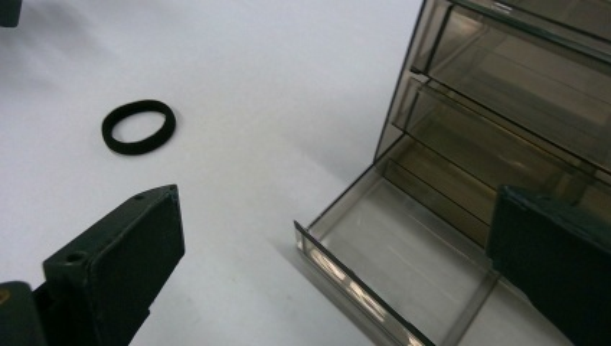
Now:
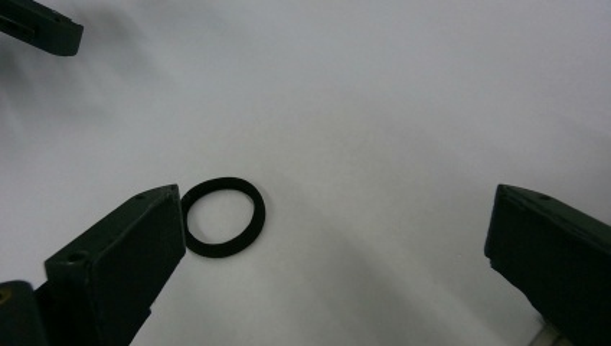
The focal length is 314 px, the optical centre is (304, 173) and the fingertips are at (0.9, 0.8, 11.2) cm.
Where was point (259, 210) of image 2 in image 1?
[168, 121]
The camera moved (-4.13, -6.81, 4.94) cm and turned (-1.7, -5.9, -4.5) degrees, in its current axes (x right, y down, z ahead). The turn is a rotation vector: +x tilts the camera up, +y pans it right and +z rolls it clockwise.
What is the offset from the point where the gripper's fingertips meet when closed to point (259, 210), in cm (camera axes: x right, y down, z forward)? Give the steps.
Same point in image 1: (168, 121)
Lens distortion: small
Corrected for the turn = (168, 121) rotated by (1.7, 5.9, 4.5) degrees = (209, 105)
Shift in y = 105 - 210 = -105 px
Pixels from centre = 105 - 173 = -68 px
Depth = (focal length * move down - pixels from centre * move ahead) / shift = (314 * (-6.81) - (-68) * 4.94) / (-105) = (-2138.34 - (-335.92)) / (-105) = -1802.42 / (-105) = 17.2 cm
Right of the camera = (x - centre x) * depth / focal length = (259 - 304) * 17.2 / 314 = -2.5 cm
Down from the camera = (y - centre y) * depth / focal length = (210 - 173) * 17.2 / 314 = 2.0 cm
From the fingertips = (right, down, depth) - fingertips = (-2.5, 2.0, 17.2) - (0.9, 0.8, 11.2) = (-3.4, 1.2, 6.0) cm
Between the fingers? no
